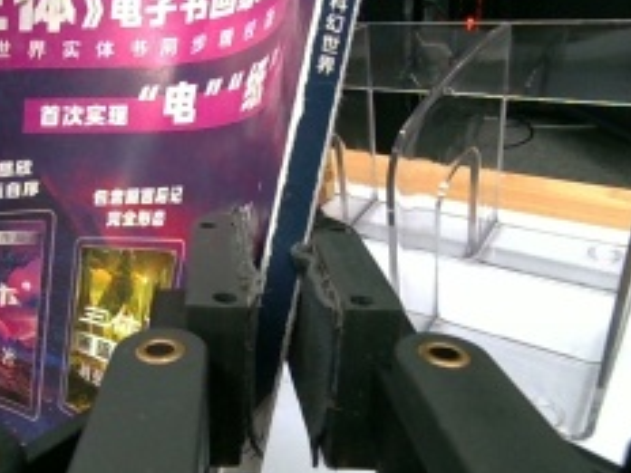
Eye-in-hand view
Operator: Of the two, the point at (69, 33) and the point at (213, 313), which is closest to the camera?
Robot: point at (213, 313)
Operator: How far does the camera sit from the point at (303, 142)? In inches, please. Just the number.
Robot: 3.5
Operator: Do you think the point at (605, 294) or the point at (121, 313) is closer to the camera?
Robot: point at (121, 313)
